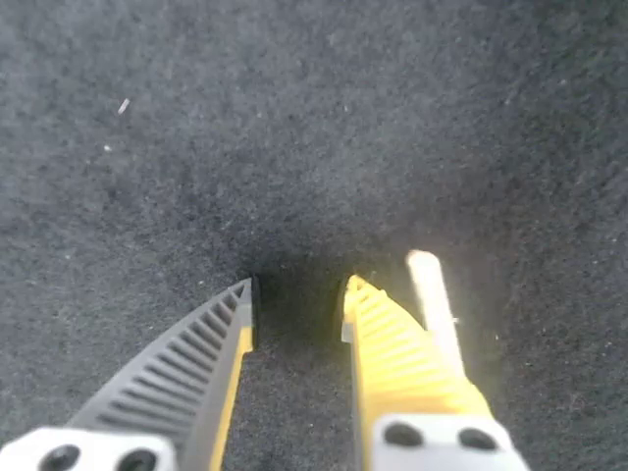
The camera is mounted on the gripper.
Is the spot at pixel (236, 178) nearer the camera than the spot at pixel (88, 343), or is it the reverse?
Comparing the spot at pixel (236, 178) and the spot at pixel (88, 343), the smaller distance from the camera belongs to the spot at pixel (236, 178).
The spot at pixel (67, 126) or the spot at pixel (292, 341), which one's closer?
Depth-wise, of the spot at pixel (292, 341) and the spot at pixel (67, 126), the nearer is the spot at pixel (67, 126).
What is the distance between the camera and the spot at pixel (26, 187)?
The distance from the camera to the spot at pixel (26, 187) comes out to 99 millimeters.
What's the z-distance of the spot at pixel (433, 229) from the camera?
Measured from the camera, the spot at pixel (433, 229) is 104 millimeters away.
